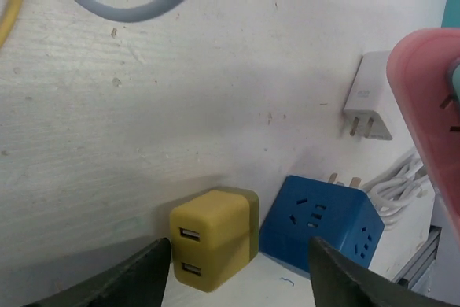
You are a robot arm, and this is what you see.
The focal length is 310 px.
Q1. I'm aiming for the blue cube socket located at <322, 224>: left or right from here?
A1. right

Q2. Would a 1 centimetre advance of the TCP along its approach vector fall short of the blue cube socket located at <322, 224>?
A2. yes

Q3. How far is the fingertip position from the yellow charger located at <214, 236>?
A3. about 0.017 metres

